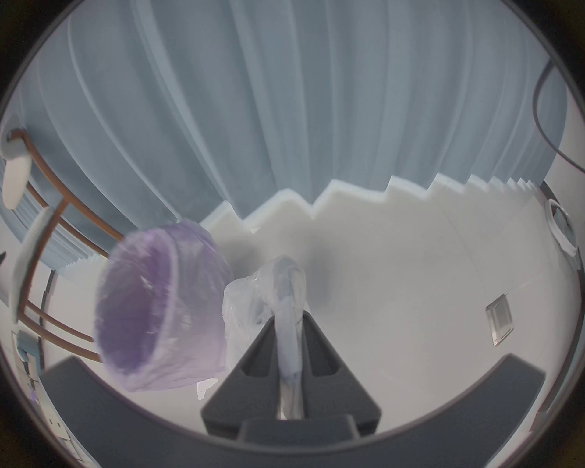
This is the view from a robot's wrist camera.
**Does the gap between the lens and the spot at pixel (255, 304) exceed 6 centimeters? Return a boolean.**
true

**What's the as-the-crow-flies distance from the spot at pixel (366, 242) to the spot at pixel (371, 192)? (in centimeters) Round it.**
Around 17 centimeters, point to point.

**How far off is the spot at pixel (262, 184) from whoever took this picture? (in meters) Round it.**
About 0.43 meters from the camera.

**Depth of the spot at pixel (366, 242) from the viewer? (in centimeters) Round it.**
38 centimeters, roughly.

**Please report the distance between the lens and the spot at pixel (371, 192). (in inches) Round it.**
That's 17 inches.

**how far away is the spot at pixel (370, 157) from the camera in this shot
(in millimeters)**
I'd estimate 359 millimeters.

